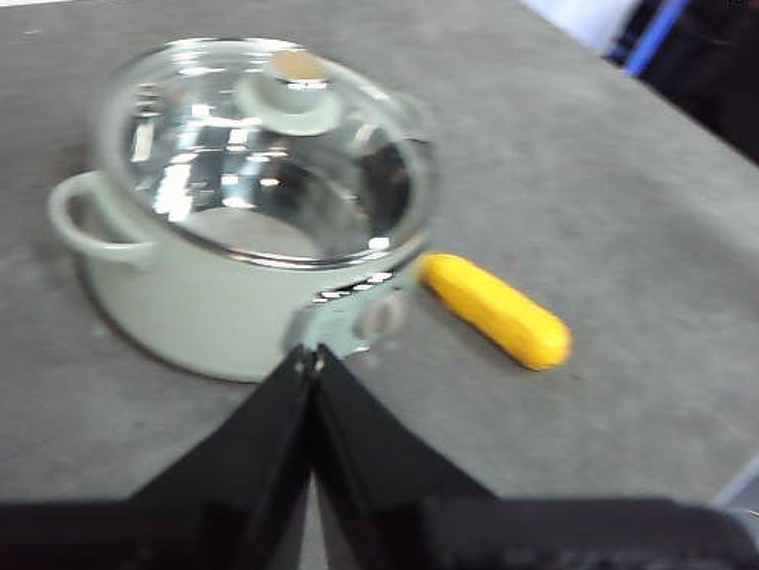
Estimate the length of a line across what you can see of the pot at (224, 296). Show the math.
Real size: about 22.5 cm
Edge pixels: (160, 358), (328, 60)
Size in the image = sqrt((328 - 160)^2 + (358 - 60)^2) = 342 px
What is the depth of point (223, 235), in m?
0.56
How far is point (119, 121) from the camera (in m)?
0.45
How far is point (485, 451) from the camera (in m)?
0.50
